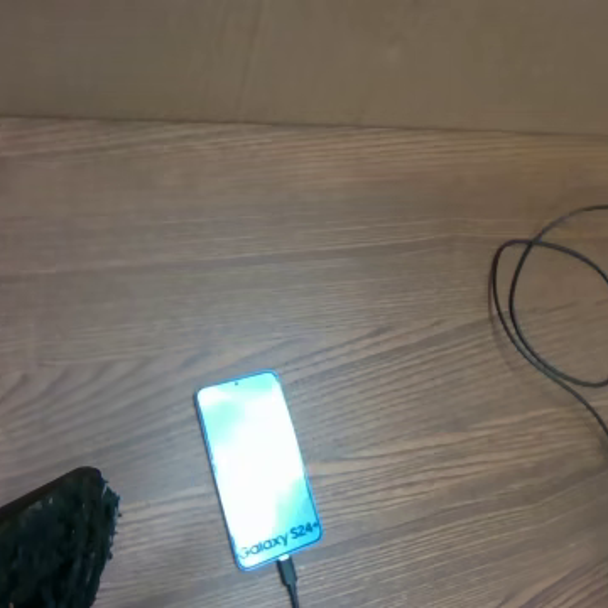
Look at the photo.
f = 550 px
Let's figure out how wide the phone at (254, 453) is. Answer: Approx. 7.6 cm
